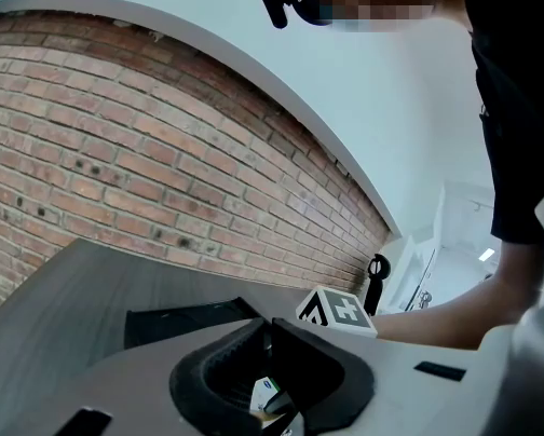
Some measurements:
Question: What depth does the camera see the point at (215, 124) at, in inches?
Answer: About 19.1 inches.

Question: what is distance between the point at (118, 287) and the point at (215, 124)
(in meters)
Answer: About 0.534 meters.

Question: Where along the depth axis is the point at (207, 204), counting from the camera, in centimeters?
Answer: About 52.4 centimeters.

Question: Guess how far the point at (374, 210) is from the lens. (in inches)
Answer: About 43.5 inches.

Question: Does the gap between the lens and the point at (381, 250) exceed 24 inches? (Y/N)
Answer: Y.

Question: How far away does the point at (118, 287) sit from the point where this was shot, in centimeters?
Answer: About 26.0 centimeters.

